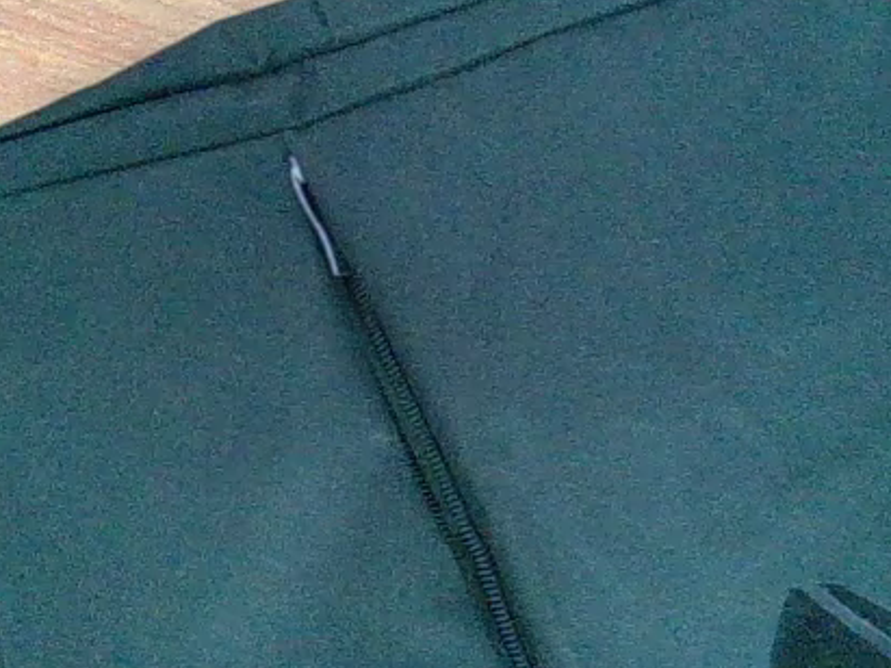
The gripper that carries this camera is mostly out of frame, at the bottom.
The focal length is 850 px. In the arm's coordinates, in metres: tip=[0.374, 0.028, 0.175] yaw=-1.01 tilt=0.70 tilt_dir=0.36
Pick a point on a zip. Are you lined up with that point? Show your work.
Zip: at (434, 473)
Going straight down, the gripper lands at: (309, 594)
Error right in the image ≈ 0.029 m
Error up in the image ≈ 0.028 m
Image right, in the arm's axes = (cos(yaw), sin(yaw)) = (cos(-1.01), sin(-1.01)) = (0.532, -0.847)
Image up, in the arm's axes = (-sin(yaw), cos(yaw)) = (0.847, 0.532)
Move = error right × image right + error up × image up = 0.029 × (0.532, -0.847) + 0.028 × (0.847, 0.532) = (0.039, -0.010) m
Target = tip + move = (0.374, 0.028) + (0.039, -0.010) = (0.413, 0.018) m
Length of the move = √(0.039² + (-0.010)²) = 0.040 m
Lined up (within 0.02 m)? 0.040 ≥ 0.02, so no
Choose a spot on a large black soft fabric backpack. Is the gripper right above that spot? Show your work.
Large black soft fabric backpack: at (391, 387)
Going straight down, the gripper lands at: (309, 594)
Error right in the image ≈ 0.019 m
Error up in the image ≈ 0.049 m
Image right, in the arm's axes = (cos(yaw), sin(yaw)) = (cos(-1.01), sin(-1.01)) = (0.532, -0.847)
Image up, in the arm's axes = (-sin(yaw), cos(yaw)) = (0.847, 0.532)
Move = error right × image right + error up × image up = 0.019 × (0.532, -0.847) + 0.049 × (0.847, 0.532) = (0.052, 0.010) m
Target = tip + move = (0.374, 0.028) + (0.052, 0.010) = (0.426, 0.038) m
Length of the move = √(0.052² + 0.010²) = 0.053 m
Lined up (within 0.02 m)? 0.053 ≥ 0.02, so no
